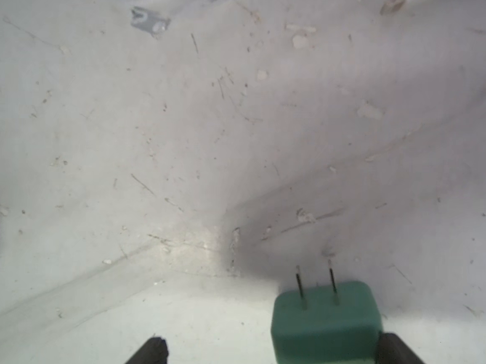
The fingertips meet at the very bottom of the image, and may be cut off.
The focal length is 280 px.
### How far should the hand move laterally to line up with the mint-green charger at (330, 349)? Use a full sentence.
Seen from the wrist camera, the mint-green charger at (330, 349) is offset from the fingertips by 0.021 metres right.

